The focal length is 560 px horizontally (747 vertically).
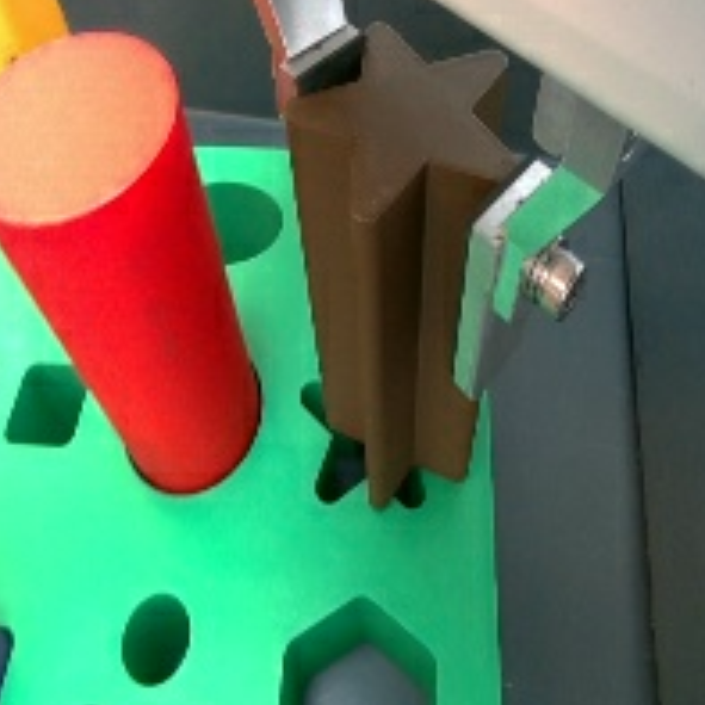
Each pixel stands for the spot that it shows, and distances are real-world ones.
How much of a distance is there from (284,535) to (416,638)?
5.2 centimetres

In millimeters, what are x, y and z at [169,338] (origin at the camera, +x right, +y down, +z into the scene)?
(-49, -3, 151)

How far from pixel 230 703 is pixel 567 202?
0.144m

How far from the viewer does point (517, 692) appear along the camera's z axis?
21.1 centimetres

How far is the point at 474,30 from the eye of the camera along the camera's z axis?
0.307 m

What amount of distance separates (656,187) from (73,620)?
1.018 ft

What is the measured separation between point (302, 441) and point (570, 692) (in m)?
0.128

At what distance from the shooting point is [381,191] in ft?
0.387

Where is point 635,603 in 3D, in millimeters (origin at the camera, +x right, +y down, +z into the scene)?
(118, 78, 223)

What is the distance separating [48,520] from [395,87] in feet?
0.529

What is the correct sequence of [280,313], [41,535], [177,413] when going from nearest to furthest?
[177,413] → [41,535] → [280,313]

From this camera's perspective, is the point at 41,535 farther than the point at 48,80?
Yes

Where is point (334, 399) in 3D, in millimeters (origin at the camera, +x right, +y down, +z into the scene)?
(-6, 12, 184)

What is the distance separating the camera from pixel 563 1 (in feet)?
0.237

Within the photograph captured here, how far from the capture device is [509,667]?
0.707 feet

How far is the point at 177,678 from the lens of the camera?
6.80 inches

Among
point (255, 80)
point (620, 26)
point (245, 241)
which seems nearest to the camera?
point (620, 26)

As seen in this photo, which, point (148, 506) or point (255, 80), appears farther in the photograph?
point (255, 80)

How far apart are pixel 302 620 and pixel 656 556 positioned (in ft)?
0.489

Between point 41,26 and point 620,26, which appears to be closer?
point 620,26

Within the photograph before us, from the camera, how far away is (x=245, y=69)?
1.144 ft

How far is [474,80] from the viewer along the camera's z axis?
0.456 feet

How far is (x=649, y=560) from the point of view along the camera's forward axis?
22.5 centimetres
